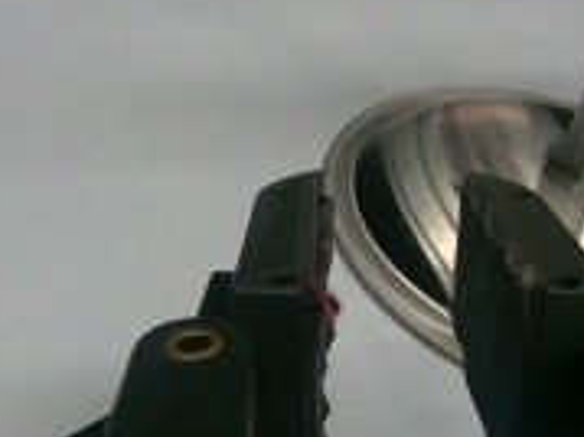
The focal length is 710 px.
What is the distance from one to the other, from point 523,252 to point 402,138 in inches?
5.75

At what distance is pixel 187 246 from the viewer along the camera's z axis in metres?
0.180

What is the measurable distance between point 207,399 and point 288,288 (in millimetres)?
16

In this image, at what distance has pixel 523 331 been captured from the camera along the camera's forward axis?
0.075 meters

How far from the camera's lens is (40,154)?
20.0cm

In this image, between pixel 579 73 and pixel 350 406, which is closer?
pixel 350 406

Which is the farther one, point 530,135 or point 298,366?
point 530,135

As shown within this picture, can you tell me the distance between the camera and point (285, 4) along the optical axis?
30.1cm

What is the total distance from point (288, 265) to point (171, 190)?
122mm

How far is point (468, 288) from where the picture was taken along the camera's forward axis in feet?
0.320

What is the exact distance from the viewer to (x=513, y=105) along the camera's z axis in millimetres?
247

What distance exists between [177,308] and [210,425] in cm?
10.5

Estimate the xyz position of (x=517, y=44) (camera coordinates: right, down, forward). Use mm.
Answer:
(99, -77, 305)

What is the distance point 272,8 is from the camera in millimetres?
297

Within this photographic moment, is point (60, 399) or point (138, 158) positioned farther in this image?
point (138, 158)

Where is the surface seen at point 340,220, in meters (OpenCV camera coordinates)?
(0.013, 0.000, 0.189)

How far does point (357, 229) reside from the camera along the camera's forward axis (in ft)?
0.610

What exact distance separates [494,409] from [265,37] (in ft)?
0.701

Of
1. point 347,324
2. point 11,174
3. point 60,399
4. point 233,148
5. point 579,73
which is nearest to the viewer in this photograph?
point 60,399

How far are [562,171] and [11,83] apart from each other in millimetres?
171

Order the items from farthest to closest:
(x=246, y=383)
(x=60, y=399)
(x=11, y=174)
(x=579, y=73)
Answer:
(x=579, y=73) → (x=11, y=174) → (x=60, y=399) → (x=246, y=383)

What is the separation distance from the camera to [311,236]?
85 mm

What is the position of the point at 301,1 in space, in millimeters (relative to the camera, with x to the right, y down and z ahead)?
(5, -95, 308)
